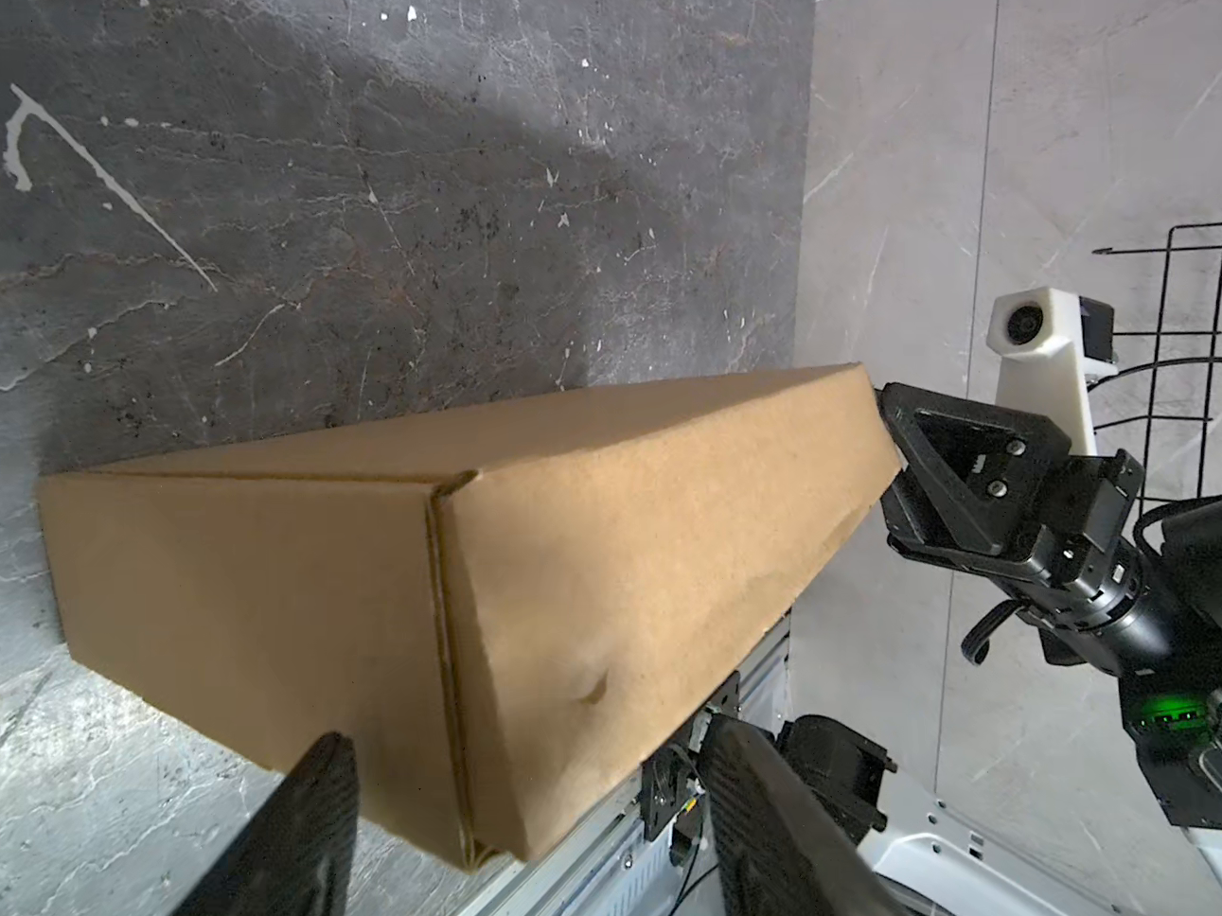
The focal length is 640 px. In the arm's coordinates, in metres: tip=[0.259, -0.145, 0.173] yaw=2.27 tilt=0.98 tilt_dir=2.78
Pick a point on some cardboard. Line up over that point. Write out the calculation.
Cardboard: at (485, 588)
Where the gripper would land: (532, 775)
Offset right in the image ≈ -0.009 m
Offset up in the image ≈ 0.028 m
Image right, in the arm's axes = (cos(yaw), sin(yaw)) = (cos(2.27), sin(2.27)) = (-0.644, 0.765)
Image up, in the arm's axes = (-sin(yaw), cos(yaw)) = (-0.765, -0.644)
Move = offset right × image right + offset up × image up = -0.009 × (-0.644, 0.765) + 0.028 × (-0.765, -0.644) = (-0.016, -0.025) m
Target = tip + move = (0.259, -0.145) + (-0.016, -0.025) = (0.243, -0.170) m
Length of the move = √((-0.016)² + (-0.025)²) = 0.030 m
Lined up already (within 0.02 m)? 0.030 ≥ 0.02, so no
